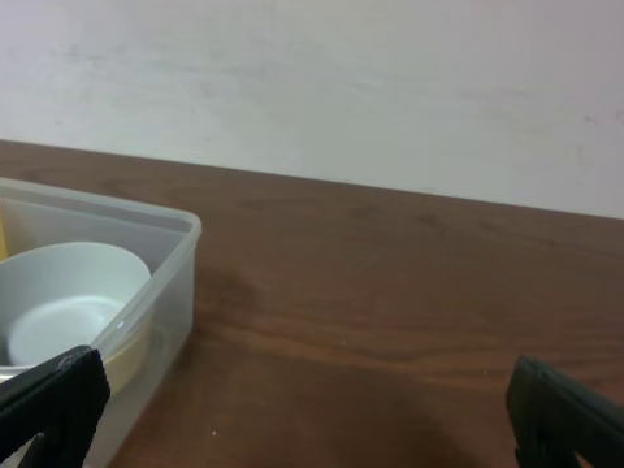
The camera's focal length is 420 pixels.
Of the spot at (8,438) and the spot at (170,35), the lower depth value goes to the spot at (8,438).
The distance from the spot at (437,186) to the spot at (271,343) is 0.366m.
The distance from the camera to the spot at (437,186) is 0.593m.
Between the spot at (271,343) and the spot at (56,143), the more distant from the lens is the spot at (56,143).
